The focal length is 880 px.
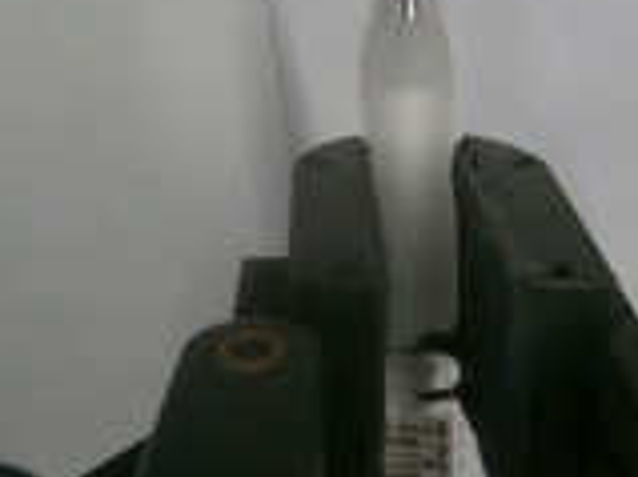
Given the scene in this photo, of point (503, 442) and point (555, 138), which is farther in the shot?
point (555, 138)

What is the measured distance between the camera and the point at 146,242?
0.502 feet

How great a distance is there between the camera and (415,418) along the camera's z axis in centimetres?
9.1

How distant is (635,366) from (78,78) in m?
0.123

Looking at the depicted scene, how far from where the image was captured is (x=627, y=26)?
0.555 ft

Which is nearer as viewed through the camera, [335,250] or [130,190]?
[335,250]

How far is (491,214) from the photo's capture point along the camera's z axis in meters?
0.085

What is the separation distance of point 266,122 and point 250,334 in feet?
0.310

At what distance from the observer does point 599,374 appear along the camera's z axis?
2.83 inches

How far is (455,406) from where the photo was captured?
9.2 centimetres

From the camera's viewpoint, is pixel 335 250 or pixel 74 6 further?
pixel 74 6

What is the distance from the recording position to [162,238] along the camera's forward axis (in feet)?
0.504

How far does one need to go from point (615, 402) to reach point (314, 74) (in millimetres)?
108

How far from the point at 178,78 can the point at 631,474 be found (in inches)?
4.69

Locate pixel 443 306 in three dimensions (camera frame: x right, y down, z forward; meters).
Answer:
(0.013, 0.007, 0.094)

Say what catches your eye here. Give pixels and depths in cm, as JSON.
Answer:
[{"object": "frosted white pen", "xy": [407, 86], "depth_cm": 9.4}]

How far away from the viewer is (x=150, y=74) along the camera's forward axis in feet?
0.531

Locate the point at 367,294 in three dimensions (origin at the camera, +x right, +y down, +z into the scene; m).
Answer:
(0.004, 0.005, 0.074)
